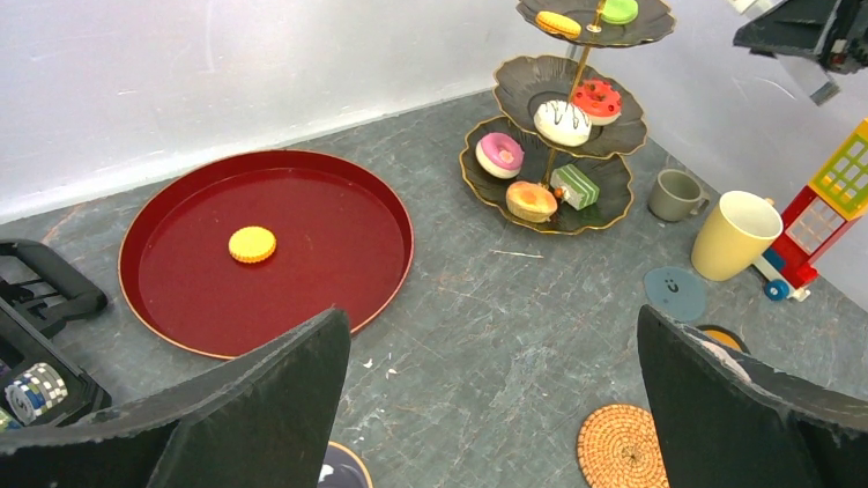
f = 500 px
Operator: To put the yellow mug at the image centre by turning the camera, should the camera turn left or right?
a: left
b: right
Robot: b
Operator: If a sheet slid horizontally across the camera's lens and covered the yellow mug before the white iced cake, which side did it come in from, right or left?
a: right
b: left
Robot: a
